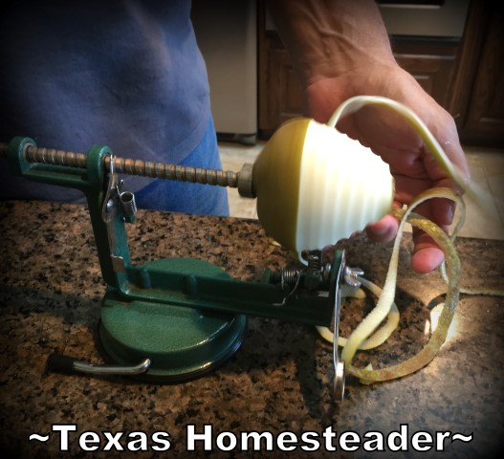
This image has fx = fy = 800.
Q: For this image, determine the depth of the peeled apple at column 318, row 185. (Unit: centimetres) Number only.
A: 42.6
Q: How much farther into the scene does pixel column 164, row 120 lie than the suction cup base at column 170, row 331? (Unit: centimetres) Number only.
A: 15.7
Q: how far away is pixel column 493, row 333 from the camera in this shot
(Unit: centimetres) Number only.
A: 50.5
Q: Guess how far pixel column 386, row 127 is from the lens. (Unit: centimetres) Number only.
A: 57.8
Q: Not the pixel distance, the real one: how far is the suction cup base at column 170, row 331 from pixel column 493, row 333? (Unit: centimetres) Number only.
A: 20.4
